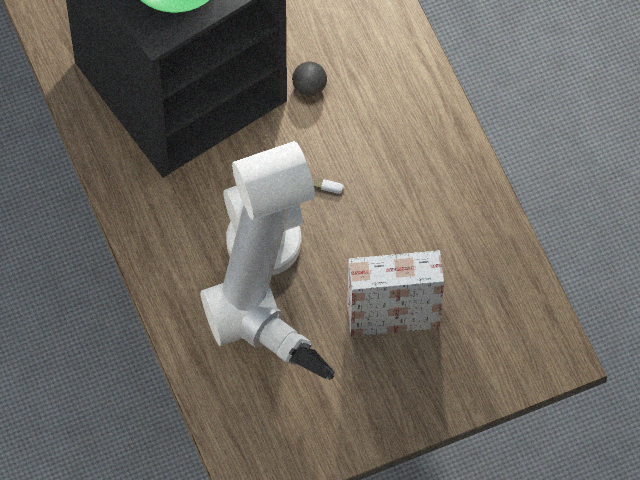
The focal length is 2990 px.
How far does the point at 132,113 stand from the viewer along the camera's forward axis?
219.59 inches

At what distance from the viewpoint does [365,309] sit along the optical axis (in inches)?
213.03

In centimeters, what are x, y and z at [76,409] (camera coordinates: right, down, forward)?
(-51.6, 35.9, 633.0)

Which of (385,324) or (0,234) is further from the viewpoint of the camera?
(0,234)

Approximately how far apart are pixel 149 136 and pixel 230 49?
0.856 ft

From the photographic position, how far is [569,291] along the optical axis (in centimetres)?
645.3

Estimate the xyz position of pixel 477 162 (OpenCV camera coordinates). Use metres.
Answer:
(0.299, -0.147, 5.672)

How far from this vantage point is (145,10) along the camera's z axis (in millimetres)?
5281

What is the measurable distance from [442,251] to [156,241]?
21.11 inches

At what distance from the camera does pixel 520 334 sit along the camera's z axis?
5.520 m

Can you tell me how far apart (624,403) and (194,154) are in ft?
4.030

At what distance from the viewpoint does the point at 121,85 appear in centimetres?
553.1

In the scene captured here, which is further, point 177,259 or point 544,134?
point 544,134

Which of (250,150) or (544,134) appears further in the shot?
(544,134)

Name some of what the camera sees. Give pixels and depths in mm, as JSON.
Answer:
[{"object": "box", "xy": [395, 293], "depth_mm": 5360}, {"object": "ball", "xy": [309, 78], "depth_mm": 5675}]

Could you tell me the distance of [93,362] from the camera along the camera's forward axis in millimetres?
6376

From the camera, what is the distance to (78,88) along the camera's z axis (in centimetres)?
573.5

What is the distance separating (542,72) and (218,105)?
1328 mm
